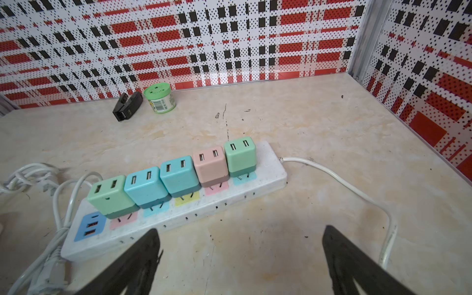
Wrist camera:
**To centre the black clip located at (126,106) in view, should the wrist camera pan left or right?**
left

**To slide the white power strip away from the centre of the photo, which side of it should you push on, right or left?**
right

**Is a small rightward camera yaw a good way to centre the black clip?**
no

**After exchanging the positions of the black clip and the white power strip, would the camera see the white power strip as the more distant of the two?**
yes

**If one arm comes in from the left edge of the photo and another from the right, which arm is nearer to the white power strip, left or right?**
left

